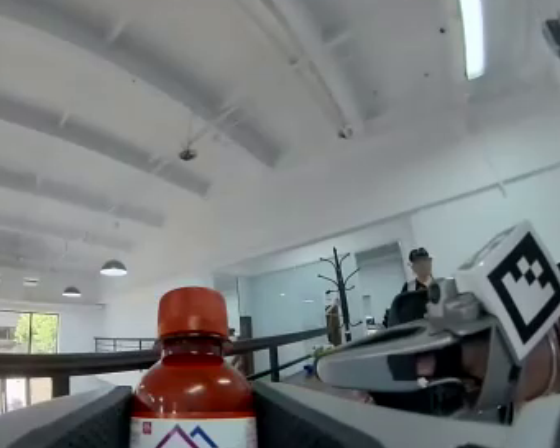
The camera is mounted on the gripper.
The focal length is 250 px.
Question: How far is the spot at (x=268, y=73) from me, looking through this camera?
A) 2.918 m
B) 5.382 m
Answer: A)

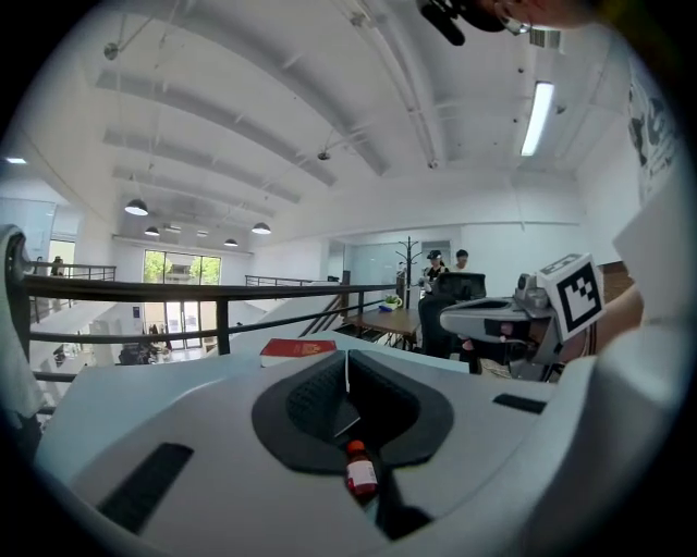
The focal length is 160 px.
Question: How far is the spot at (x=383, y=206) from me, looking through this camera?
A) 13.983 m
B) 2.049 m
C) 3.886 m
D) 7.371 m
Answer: C)

